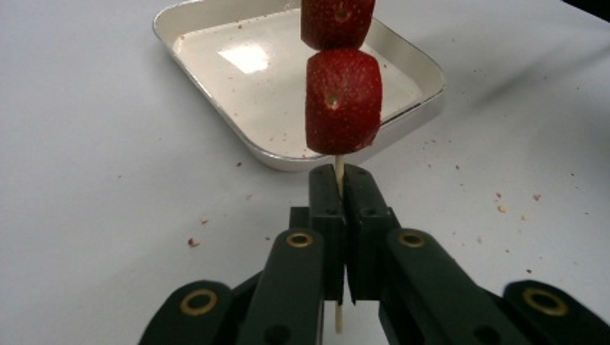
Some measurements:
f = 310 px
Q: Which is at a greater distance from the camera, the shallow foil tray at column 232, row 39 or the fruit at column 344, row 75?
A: Of the two, the shallow foil tray at column 232, row 39 and the fruit at column 344, row 75, the farther is the shallow foil tray.
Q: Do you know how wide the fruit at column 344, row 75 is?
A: The width across the fruit at column 344, row 75 works out to 0.8 in.
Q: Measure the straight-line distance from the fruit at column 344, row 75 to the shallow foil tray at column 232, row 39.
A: The Euclidean distance from the fruit at column 344, row 75 to the shallow foil tray at column 232, row 39 measures 6.5 in.
